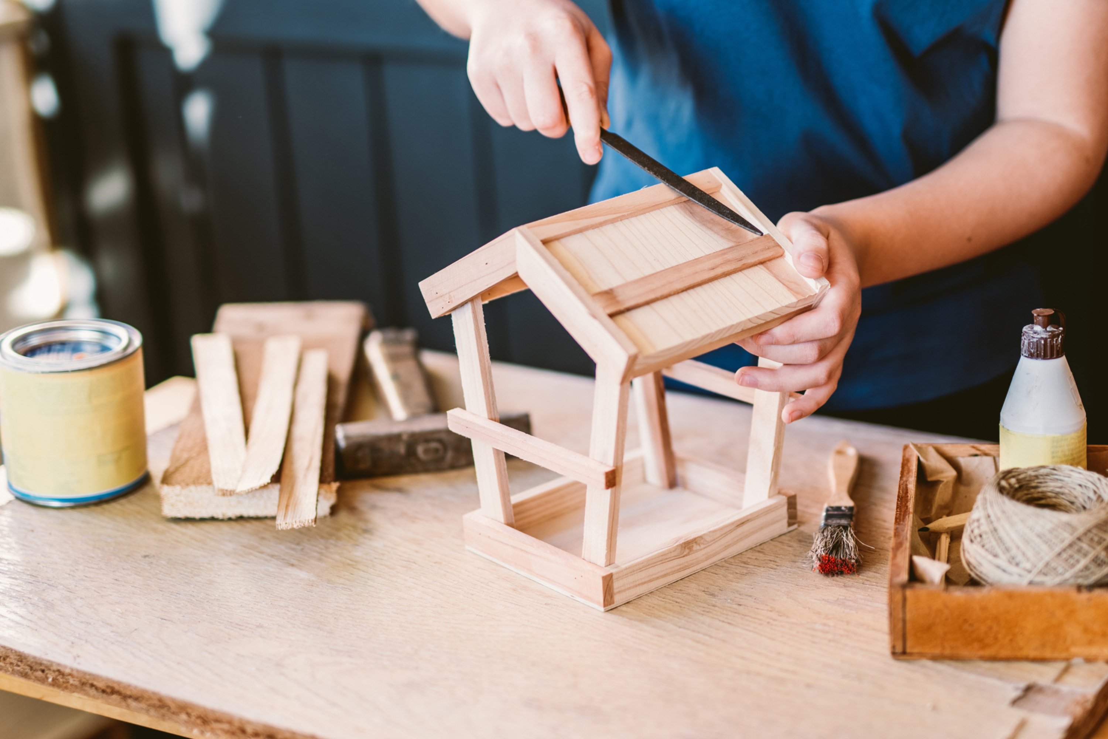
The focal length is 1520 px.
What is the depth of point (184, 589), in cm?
100.0
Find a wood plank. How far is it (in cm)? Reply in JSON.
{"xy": [482, 408], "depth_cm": 101.0}
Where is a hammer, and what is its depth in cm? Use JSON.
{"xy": [408, 416], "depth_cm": 121.6}
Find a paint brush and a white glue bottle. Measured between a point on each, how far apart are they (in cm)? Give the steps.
Paint brush: pixel (838, 517), depth: about 101.5 cm
White glue bottle: pixel (1043, 401), depth: about 96.1 cm
Difference in the image plane: about 14.3 cm
Depth difference = 101.5 - 96.1 = 5.4 cm
Straight-line distance = sqrt(difference in the image plane^2 + depth difference^2) = sqrt(14.3^2 + 5.4^2) = 15.3 cm
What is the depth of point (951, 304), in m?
1.255
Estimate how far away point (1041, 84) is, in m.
1.153
